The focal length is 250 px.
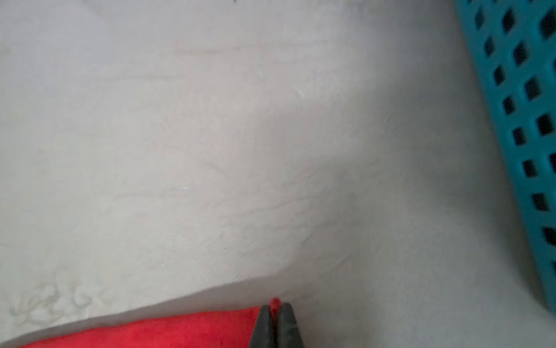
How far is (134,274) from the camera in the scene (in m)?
0.122

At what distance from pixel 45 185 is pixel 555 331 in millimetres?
248

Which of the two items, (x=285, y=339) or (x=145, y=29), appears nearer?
(x=285, y=339)

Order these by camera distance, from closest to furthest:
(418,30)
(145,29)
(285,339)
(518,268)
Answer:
(285,339) < (518,268) < (418,30) < (145,29)

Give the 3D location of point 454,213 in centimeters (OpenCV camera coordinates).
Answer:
(7.4, 1.6, 10.4)

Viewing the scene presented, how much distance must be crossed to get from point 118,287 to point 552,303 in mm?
183

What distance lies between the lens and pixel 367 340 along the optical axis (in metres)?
0.101

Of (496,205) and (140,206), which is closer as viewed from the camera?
(496,205)

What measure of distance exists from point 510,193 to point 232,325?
12.9 cm

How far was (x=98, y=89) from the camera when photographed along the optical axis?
142 millimetres

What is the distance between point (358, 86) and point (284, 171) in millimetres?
51

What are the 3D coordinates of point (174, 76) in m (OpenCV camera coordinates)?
(-0.056, -0.049, 0.135)

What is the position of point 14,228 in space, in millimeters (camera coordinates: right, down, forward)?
(-152, 29, 137)

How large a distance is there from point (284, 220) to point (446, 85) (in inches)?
3.58

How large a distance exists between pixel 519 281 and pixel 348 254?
0.214ft

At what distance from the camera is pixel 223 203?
12.0 centimetres

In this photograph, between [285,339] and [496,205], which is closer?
[285,339]

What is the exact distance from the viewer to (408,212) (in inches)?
4.19

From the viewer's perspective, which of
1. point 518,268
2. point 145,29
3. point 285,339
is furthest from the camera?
point 145,29

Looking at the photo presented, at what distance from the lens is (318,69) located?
0.123 m

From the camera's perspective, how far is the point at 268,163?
11.9 cm

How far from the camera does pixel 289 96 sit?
12.3 cm

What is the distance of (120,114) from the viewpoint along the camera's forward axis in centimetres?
13.7
